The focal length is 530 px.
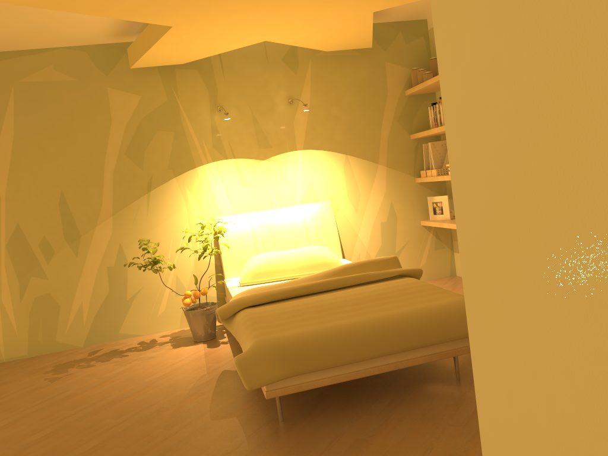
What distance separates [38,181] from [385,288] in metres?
2.91

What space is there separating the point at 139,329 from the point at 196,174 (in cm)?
138

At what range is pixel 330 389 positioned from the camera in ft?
9.02

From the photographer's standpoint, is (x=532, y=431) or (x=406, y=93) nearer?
(x=532, y=431)

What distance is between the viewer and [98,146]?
4253 millimetres

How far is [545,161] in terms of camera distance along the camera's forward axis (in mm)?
599

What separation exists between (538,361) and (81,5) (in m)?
2.85

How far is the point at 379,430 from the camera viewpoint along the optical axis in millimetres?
2237

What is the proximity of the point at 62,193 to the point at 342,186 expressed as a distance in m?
2.34

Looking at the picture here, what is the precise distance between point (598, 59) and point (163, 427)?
2542 millimetres

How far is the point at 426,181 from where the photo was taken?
193 inches

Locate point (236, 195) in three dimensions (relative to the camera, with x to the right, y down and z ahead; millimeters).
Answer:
(-584, -278, 4520)

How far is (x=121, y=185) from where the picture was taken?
431 cm

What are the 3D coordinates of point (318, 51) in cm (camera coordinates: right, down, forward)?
(13, -154, 461)

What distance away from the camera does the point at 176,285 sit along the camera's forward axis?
4.45 meters

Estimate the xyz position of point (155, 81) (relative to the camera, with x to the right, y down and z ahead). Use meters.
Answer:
(-1.22, -1.21, 4.32)

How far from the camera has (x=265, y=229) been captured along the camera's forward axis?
4461mm

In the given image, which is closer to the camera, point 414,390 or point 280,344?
point 280,344

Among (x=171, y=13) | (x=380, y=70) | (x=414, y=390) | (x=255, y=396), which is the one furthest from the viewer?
(x=380, y=70)

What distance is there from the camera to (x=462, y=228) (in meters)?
0.80

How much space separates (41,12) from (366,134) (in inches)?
106

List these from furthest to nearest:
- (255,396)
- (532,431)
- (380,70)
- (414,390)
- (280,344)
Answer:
(380,70) → (255,396) → (414,390) → (280,344) → (532,431)

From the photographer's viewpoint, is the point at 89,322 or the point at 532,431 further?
the point at 89,322
